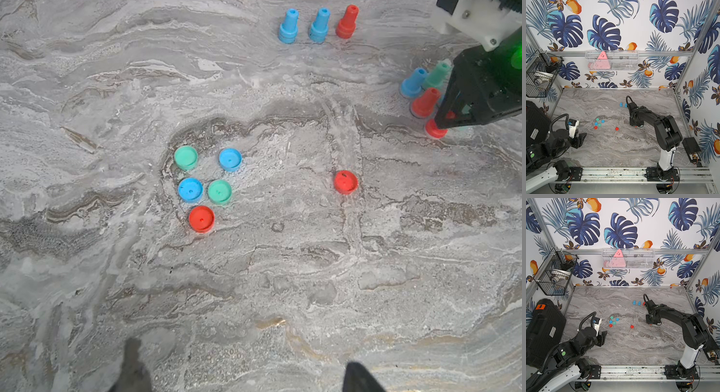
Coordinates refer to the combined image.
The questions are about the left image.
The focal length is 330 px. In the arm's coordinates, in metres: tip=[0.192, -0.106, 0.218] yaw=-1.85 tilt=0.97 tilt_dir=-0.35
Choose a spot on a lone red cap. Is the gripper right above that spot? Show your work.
Lone red cap: at (345, 182)
Where the gripper would land: (222, 386)
Offset right in the image ≈ 0.137 m
Offset up in the image ≈ 0.194 m
Image right, in the arm's axes = (cos(yaw), sin(yaw)) = (cos(-1.85), sin(-1.85)) = (-0.276, -0.961)
Image up, in the arm's axes = (-sin(yaw), cos(yaw)) = (0.961, -0.276)
Move = offset right × image right + offset up × image up = 0.137 × (-0.276, -0.961) + 0.194 × (0.961, -0.276) = (0.149, -0.185) m
Target = tip + move = (0.192, -0.106) + (0.149, -0.185) = (0.341, -0.291) m
Distance to move = √(0.149² + (-0.185)²) = 0.238 m
Lined up (within 0.02 m)? 0.238 ≥ 0.02, so no
